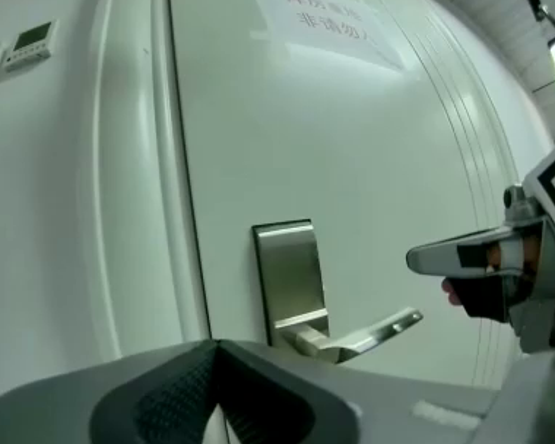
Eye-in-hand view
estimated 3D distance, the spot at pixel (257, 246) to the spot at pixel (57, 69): 35 centimeters.
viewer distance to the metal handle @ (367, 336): 19 centimeters.
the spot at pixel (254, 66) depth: 27 centimeters.
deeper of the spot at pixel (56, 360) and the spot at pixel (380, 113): The spot at pixel (380, 113).
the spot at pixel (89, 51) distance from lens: 17 centimeters.
